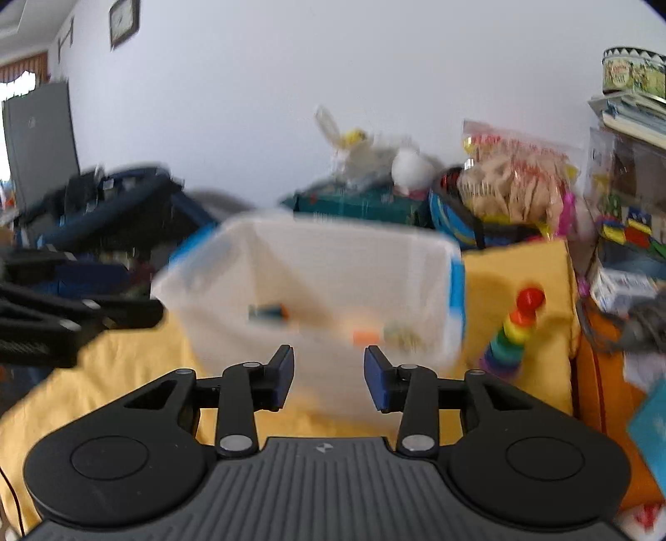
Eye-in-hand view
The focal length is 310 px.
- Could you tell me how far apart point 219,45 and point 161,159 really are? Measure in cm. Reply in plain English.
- Best guess: 59 centimetres.
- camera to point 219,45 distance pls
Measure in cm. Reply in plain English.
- I'd say 72 centimetres.
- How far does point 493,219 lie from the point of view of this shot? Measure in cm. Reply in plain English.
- Looks like 47 centimetres.
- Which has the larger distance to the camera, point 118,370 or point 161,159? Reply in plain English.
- Point 161,159.
